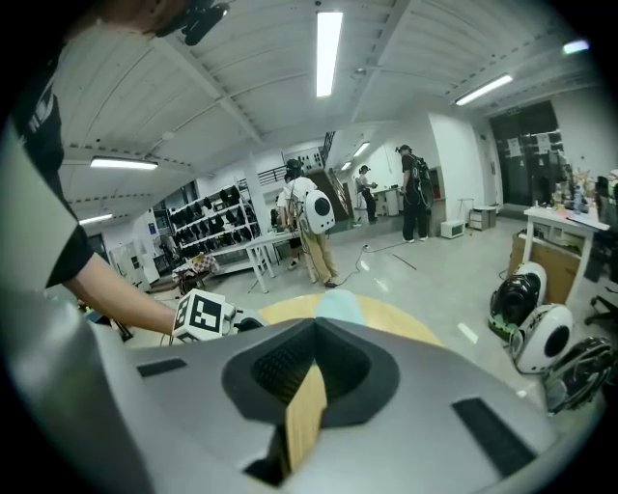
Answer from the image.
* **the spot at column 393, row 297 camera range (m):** 1.366
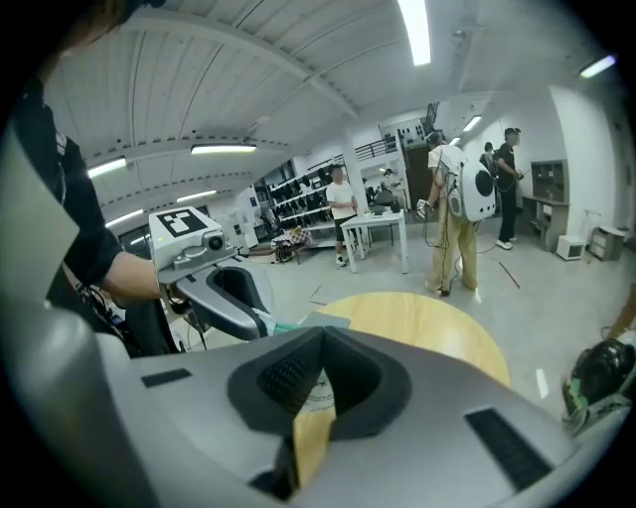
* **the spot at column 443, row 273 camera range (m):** 1.270
